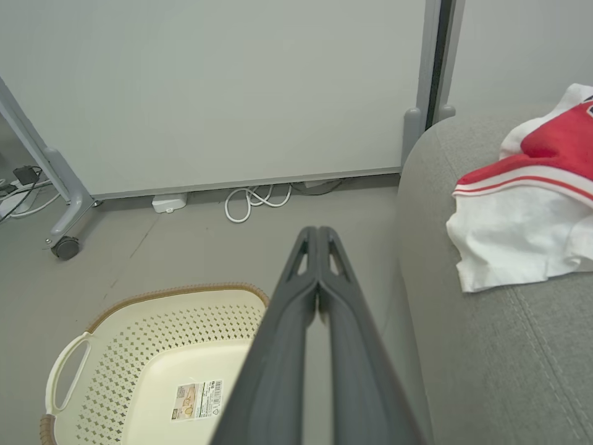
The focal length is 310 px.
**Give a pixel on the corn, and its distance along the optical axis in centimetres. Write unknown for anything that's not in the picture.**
unknown

